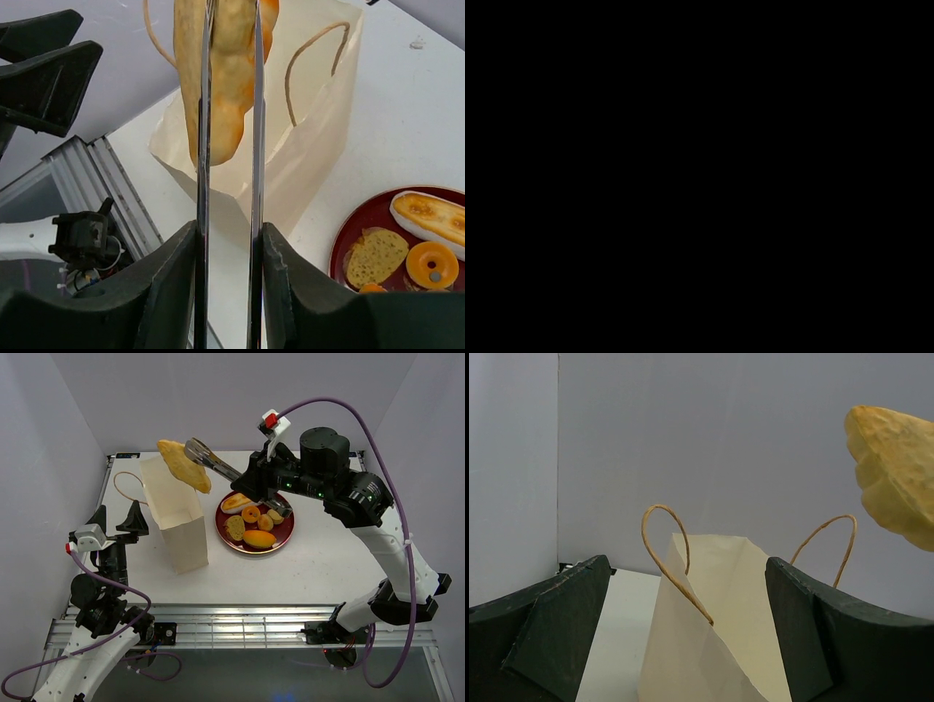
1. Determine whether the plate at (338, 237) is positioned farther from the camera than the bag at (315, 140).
Yes
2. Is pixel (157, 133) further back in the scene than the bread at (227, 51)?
Yes
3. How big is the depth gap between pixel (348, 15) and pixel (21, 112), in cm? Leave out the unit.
11.9
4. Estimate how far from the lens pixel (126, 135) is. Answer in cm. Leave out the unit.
79.8
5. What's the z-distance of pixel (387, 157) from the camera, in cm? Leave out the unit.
62.3
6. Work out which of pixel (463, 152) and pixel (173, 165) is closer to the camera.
pixel (173, 165)
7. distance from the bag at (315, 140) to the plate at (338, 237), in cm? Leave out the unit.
21.9
